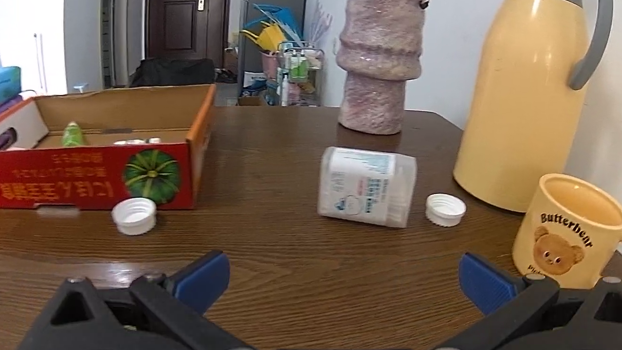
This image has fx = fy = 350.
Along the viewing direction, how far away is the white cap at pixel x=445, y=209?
It's 345 mm away.

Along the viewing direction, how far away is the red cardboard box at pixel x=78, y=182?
It's 269 mm away.

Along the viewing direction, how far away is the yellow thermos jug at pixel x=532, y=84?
It's 327 mm away.

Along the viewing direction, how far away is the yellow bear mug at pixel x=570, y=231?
It's 236 mm away.

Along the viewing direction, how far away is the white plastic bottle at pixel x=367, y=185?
It's 310 mm away.

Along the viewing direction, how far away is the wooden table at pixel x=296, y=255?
It's 284 mm away.

